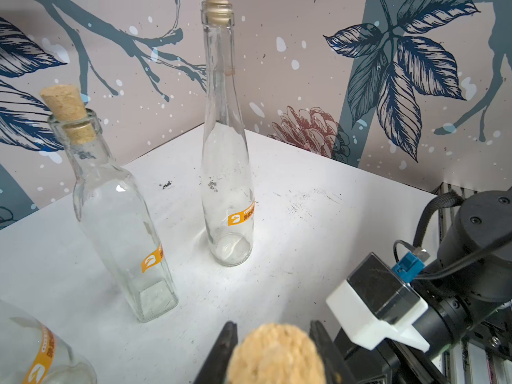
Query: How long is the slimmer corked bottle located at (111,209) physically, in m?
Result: 0.268 metres
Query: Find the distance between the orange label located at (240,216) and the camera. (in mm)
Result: 317 millimetres
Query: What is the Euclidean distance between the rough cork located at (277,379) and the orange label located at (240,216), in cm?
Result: 25.8 centimetres
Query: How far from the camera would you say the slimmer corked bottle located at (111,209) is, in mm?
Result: 202 millimetres
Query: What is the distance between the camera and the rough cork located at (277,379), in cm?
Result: 6.5 centimetres
